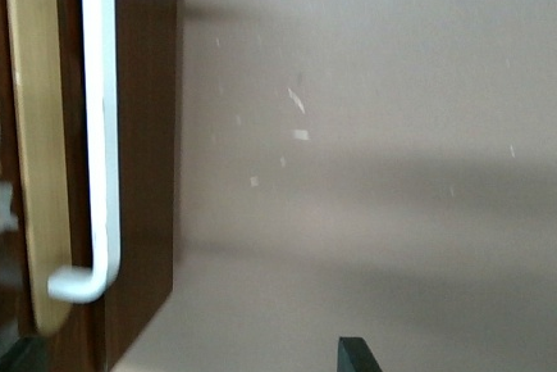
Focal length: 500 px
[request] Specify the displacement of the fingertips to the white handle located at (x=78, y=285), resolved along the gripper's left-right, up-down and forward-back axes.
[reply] Left: 2.1 inches / up: 0.2 inches / forward: 2.0 inches
